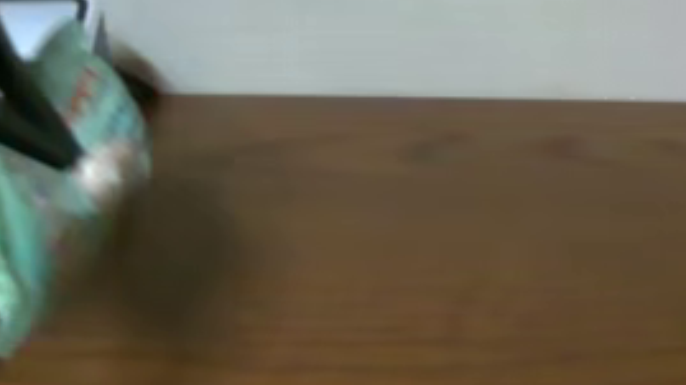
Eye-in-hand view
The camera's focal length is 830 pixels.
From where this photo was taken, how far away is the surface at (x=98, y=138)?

It's 310 mm away.

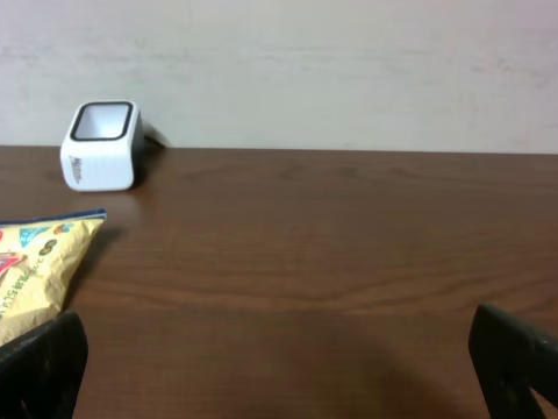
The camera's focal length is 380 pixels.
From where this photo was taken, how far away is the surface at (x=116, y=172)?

It's 476 mm away.

